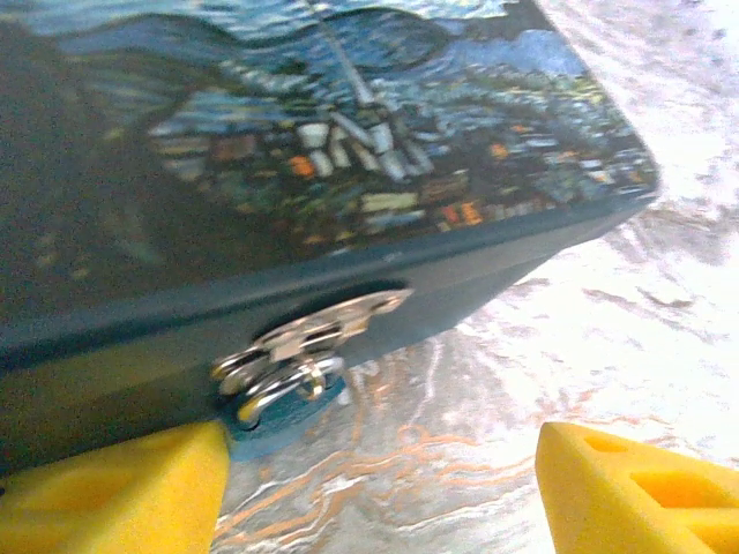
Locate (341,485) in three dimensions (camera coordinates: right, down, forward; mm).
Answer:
(-6, 51, 110)

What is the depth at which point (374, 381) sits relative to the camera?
12.8 centimetres

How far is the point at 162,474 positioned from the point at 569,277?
17.4 cm

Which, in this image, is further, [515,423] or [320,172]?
[515,423]

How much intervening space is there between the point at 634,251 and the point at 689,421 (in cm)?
8.6

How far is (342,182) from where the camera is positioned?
0.063m

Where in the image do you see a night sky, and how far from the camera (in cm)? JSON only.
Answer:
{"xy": [254, 37], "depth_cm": 6.8}

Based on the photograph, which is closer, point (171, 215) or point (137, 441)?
point (171, 215)

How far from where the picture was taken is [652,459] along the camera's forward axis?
0.237ft

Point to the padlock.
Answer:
(280, 406)

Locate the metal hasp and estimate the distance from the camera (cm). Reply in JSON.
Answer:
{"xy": [318, 335], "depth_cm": 7.3}

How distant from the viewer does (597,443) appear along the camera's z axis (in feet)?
0.261

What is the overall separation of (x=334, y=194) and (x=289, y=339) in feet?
0.076

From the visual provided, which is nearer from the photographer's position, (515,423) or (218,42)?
(218,42)

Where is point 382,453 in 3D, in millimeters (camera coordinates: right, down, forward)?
(4, 46, 119)

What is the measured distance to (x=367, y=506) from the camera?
0.110m

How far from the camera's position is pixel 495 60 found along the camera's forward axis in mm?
87

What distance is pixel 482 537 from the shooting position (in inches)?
4.69

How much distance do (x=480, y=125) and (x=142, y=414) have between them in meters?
0.073

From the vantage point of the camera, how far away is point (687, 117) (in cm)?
36.9
